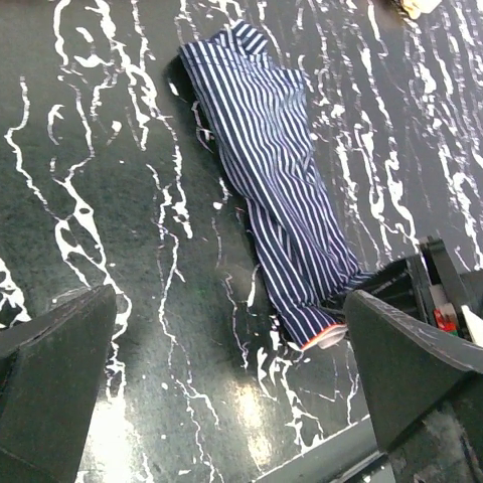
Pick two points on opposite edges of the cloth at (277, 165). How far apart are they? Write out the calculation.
True size ≈ 26.4 cm
Edges: (228, 29), (341, 337)
Size in pixels = √((341 − 228)² + (337 − 29)²) = 328 px
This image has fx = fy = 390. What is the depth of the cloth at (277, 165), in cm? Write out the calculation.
Distance = focal length × true size ÷ size in pixels = 390 × 26.4 ÷ 328 = 31.4 cm
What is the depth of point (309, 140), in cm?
36.1
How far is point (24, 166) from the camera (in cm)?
23.1
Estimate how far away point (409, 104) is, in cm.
47.8
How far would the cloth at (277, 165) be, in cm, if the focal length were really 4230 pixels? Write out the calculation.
Distance = focal length × true size ÷ size in pixels = 4230 × 26.4 ÷ 328 = 340.5 cm
